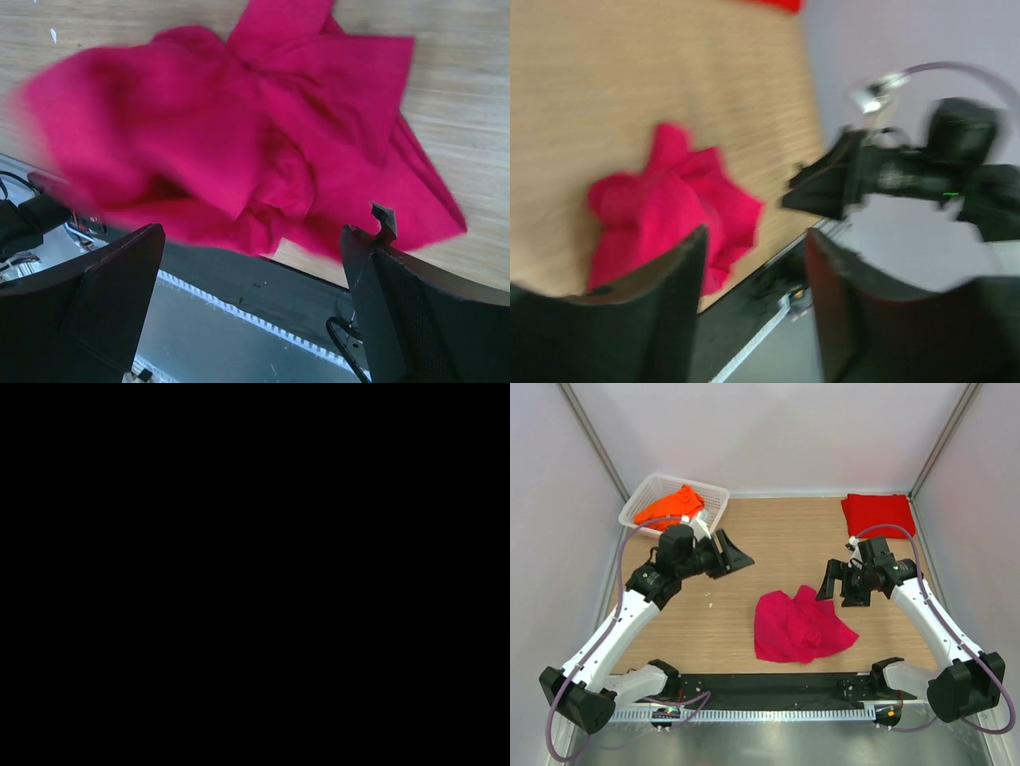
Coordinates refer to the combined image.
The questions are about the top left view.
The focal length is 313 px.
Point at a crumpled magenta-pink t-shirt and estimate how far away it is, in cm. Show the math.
Pixel: (255, 143)
Endpoints: (197, 27), (264, 255)
Apparent size = sqrt((264 - 197)**2 + (255 - 27)**2) = 238 px
True size ~ 20.8 cm
Depth = focal length * true size / apparent size = 313 * 20.8 / 238 = 27.4 cm
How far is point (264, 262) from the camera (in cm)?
37.0
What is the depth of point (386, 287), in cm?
9.7
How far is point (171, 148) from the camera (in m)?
0.230
